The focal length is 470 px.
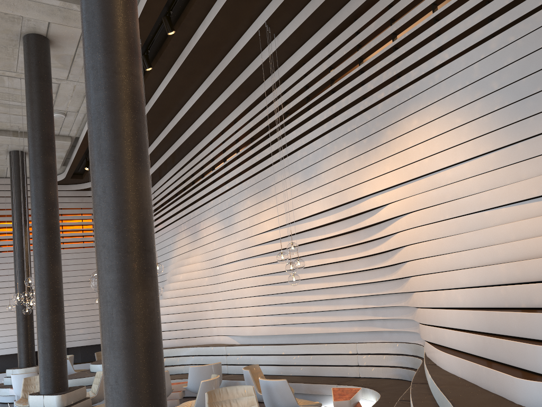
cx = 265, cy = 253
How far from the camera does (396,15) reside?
18.1ft

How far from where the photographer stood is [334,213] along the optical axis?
21.4 feet

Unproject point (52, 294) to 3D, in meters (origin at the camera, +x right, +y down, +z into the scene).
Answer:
(-3.03, 0.57, 6.64)

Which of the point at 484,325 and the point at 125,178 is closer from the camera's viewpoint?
the point at 125,178

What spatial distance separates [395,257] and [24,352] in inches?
367

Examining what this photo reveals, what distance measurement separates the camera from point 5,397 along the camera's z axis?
10.5 metres

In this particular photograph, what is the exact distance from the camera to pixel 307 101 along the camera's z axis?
23.2 feet

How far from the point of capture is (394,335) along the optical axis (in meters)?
6.84

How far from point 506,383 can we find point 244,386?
3027mm

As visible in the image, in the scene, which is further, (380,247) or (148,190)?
(380,247)

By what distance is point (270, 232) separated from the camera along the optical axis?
796cm

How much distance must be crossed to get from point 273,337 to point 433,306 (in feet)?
13.3

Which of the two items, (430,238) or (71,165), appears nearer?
(430,238)

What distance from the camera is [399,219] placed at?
5.51 m

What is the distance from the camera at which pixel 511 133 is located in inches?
168

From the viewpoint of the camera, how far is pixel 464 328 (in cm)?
405

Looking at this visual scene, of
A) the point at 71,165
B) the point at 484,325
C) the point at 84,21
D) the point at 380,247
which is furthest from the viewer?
the point at 71,165

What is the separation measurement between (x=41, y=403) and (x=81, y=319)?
8422mm

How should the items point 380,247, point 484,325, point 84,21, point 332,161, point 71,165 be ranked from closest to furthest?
point 84,21
point 484,325
point 380,247
point 332,161
point 71,165

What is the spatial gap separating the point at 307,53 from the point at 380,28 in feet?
4.49

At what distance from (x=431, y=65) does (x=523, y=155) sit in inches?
58.6

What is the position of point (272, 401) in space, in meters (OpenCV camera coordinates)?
(0.08, 1.75, 5.53)

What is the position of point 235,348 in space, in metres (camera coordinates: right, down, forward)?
(-0.58, 1.79, 8.86)
